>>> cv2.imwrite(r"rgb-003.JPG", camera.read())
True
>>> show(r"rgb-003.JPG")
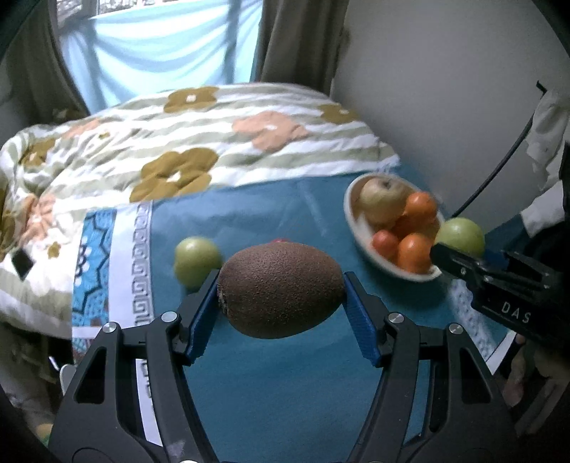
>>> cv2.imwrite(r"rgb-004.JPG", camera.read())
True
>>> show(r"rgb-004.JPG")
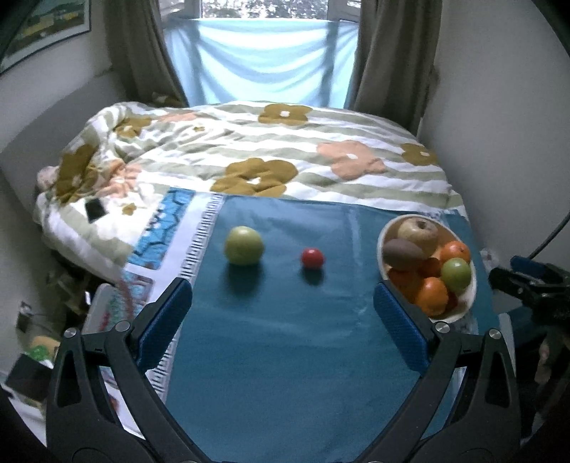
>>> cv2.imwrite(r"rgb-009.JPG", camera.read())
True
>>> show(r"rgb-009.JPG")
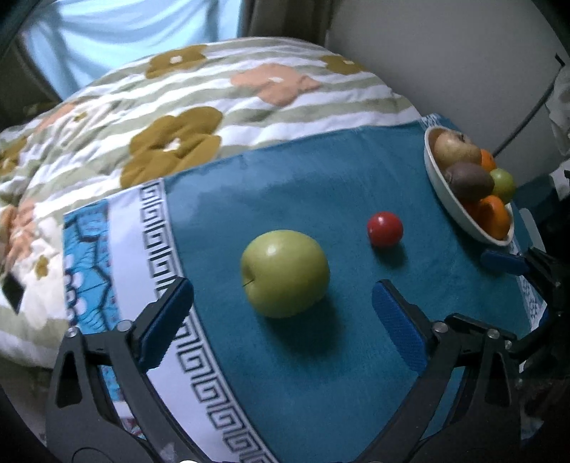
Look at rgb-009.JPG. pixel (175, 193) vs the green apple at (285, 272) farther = pixel (175, 193)
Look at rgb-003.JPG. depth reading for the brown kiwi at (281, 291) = 9.0 centimetres
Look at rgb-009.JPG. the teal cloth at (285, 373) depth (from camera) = 12.3 centimetres
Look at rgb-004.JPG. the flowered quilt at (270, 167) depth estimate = 76.0 centimetres
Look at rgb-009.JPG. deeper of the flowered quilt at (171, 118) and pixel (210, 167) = the flowered quilt at (171, 118)
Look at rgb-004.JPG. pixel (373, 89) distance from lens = 114.1 centimetres
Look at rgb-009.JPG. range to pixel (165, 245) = 15.5 centimetres
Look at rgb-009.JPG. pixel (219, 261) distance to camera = 15.6 centimetres
